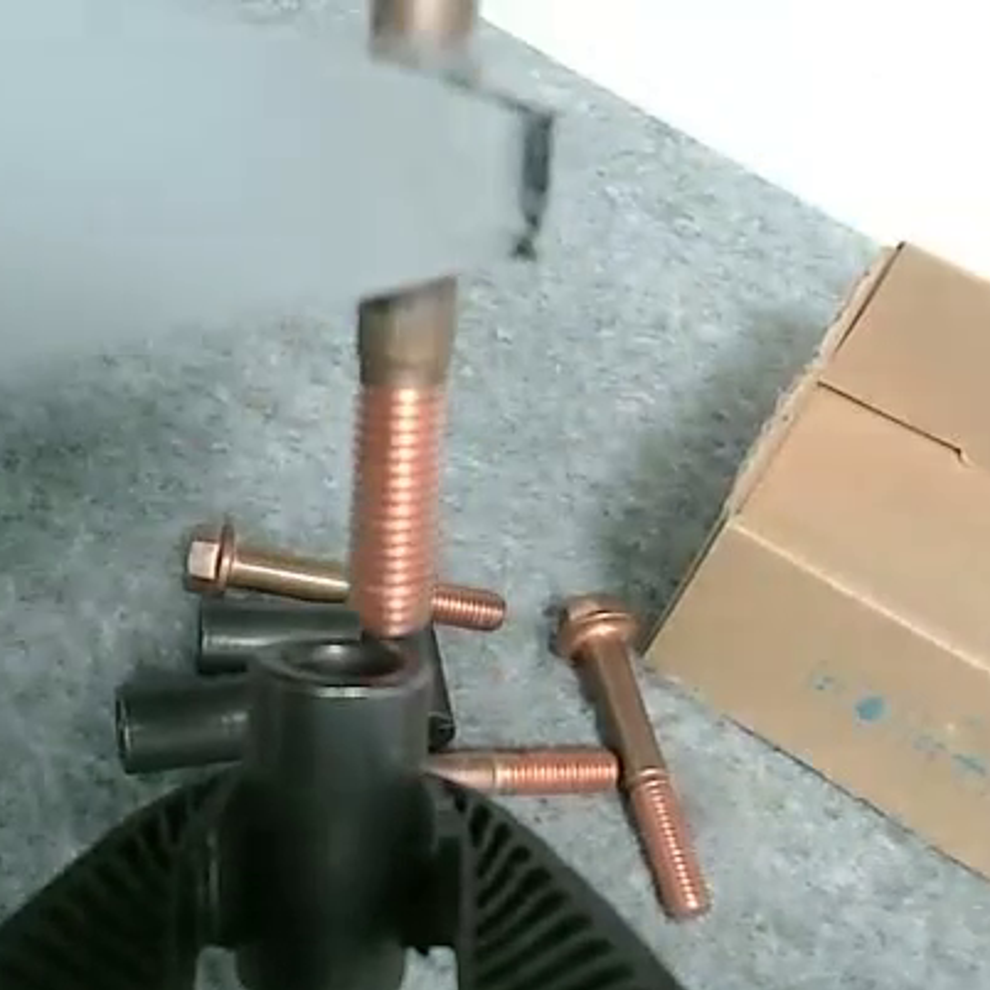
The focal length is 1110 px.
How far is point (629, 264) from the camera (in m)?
0.385
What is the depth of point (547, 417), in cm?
32.0
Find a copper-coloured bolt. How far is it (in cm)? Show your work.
Position in the image: (597, 629)
Edges: (581, 599), (708, 906)
Span in pixels = sqrt((708 - 581)^2 + (906 - 599)^2) = 332 px
True span: about 7.2 cm
Depth = focal length * true span / span in pixels = 1110 * 7.2 / 332 = 24.1 cm
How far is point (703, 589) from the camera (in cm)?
24.1
